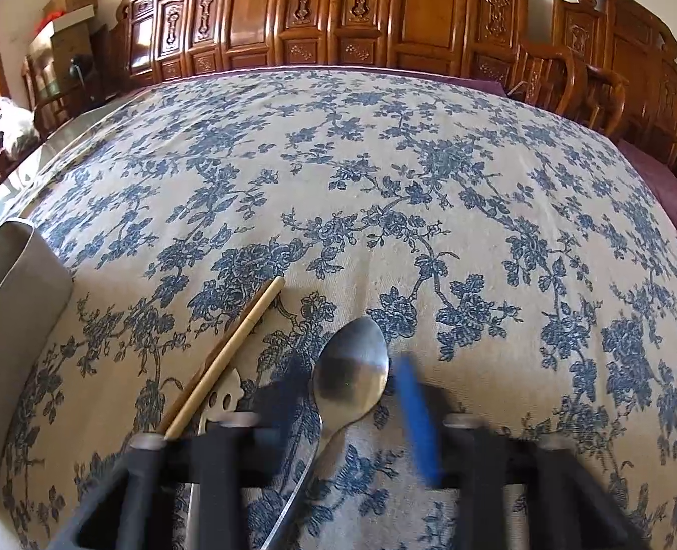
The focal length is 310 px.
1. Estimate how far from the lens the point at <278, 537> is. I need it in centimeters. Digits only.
8.3
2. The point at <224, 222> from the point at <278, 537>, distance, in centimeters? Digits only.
18.0
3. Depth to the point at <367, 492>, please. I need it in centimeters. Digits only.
9.4
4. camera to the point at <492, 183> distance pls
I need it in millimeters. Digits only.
221
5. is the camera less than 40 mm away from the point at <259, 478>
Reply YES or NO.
NO
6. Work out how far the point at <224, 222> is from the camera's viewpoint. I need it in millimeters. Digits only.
194
